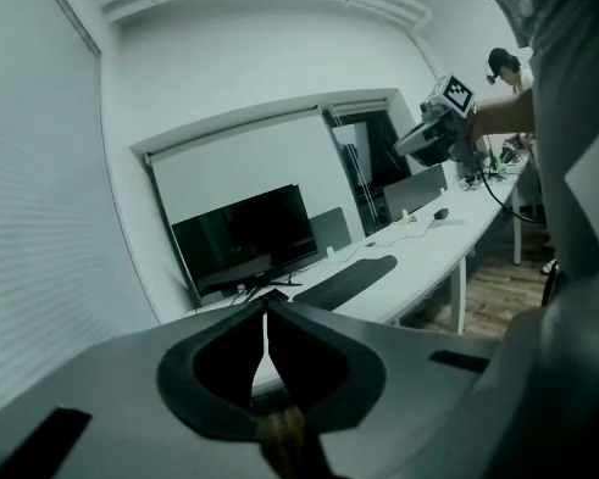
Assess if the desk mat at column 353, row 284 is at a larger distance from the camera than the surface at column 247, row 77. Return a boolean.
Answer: false
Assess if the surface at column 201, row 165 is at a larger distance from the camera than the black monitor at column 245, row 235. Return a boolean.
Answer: true
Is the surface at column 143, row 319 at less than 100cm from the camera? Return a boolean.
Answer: true
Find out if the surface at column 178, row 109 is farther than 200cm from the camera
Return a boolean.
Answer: false
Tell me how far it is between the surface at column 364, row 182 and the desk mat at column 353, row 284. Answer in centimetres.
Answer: 120.6
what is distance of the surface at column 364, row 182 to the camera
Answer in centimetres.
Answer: 164.0
